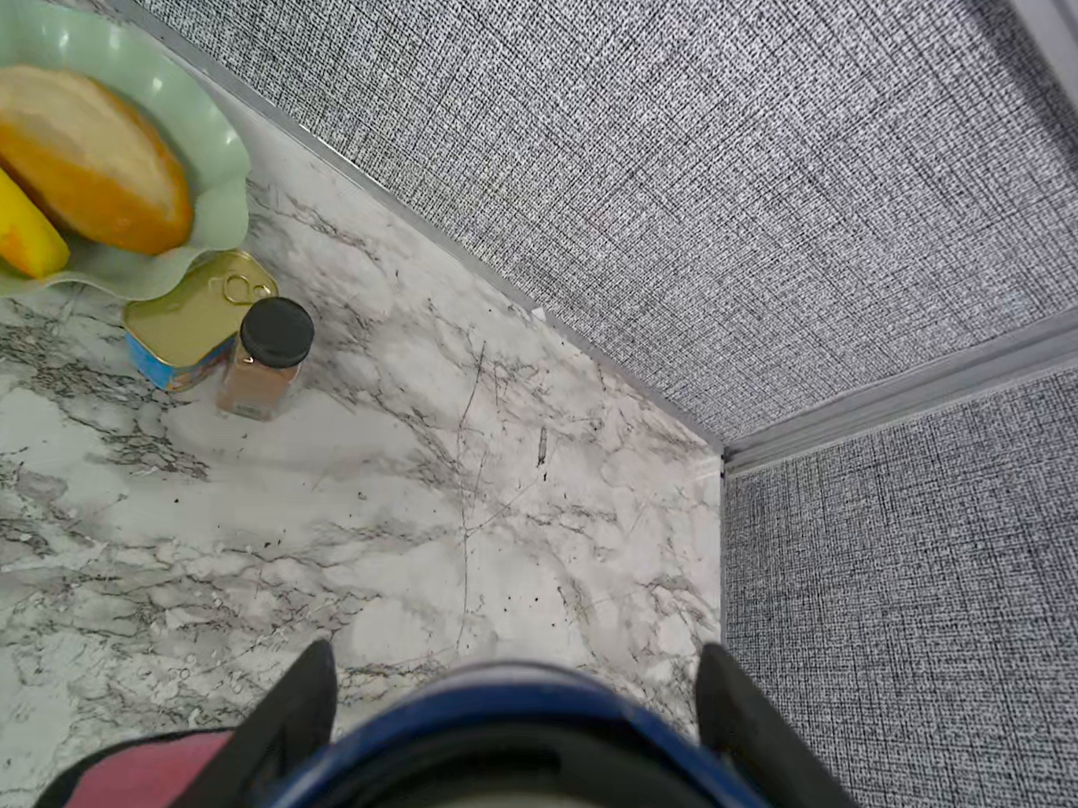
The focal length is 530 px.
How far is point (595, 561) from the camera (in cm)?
52.8
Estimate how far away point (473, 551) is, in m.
0.46
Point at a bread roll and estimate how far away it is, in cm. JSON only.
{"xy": [81, 149], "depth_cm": 34.2}
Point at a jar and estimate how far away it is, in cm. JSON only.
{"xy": [275, 336], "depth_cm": 33.2}
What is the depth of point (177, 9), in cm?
50.9
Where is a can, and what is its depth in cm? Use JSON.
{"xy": [181, 326], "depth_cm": 35.4}
